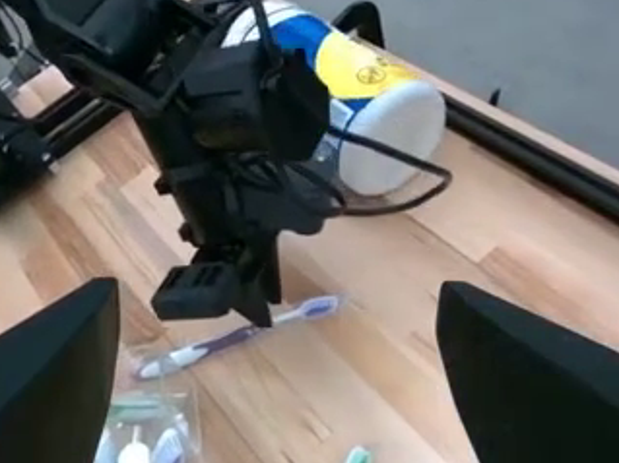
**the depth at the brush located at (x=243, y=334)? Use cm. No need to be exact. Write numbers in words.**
fifty-three centimetres

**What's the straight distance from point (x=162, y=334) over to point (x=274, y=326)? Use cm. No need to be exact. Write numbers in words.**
ten centimetres

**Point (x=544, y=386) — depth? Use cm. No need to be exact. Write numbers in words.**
eight centimetres

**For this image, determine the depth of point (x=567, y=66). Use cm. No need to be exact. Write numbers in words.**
one hundred eighty-one centimetres

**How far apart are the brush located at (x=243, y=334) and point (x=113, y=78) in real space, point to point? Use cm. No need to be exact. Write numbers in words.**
twenty-six centimetres

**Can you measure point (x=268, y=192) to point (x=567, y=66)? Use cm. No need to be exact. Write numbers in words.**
one hundred sixty-two centimetres

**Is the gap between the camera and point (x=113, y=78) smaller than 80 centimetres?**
yep

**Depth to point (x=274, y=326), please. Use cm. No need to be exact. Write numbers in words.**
fifty-three centimetres

